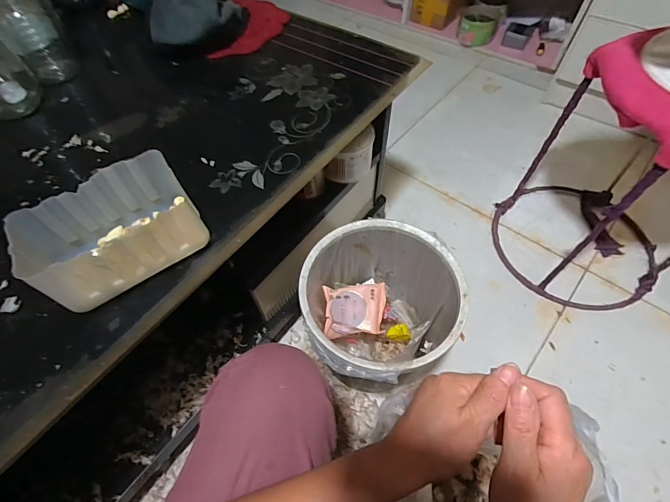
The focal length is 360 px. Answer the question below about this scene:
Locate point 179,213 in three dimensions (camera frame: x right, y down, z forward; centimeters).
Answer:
(-15.7, -3.7, 35.5)

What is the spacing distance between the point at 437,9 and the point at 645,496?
65.21 inches

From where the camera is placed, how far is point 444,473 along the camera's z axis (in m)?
0.256

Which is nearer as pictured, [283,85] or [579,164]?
[283,85]

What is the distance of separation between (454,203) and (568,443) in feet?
2.782

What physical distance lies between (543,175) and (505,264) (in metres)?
0.393

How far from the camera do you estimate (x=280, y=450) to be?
29.6 centimetres

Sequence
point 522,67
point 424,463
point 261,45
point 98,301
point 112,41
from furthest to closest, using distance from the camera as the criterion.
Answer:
point 522,67, point 112,41, point 261,45, point 98,301, point 424,463

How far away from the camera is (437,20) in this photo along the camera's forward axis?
1546mm

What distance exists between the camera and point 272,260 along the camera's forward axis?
77.5cm

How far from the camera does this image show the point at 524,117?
124.1 cm

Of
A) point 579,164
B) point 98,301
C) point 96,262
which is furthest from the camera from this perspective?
point 579,164

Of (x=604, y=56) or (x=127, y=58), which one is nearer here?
(x=604, y=56)

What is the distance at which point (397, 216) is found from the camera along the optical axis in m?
0.987

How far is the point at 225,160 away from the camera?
0.496 metres

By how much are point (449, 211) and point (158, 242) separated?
82.8 cm

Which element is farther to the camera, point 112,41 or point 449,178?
point 449,178

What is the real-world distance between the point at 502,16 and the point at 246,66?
4.398ft

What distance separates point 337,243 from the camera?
647 millimetres

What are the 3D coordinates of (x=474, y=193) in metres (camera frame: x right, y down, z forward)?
(0.390, -0.163, 1.054)

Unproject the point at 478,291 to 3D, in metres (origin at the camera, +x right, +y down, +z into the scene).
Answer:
(0.342, 0.097, 0.898)

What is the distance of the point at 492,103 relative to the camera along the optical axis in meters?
1.302

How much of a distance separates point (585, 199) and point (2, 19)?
1291 millimetres
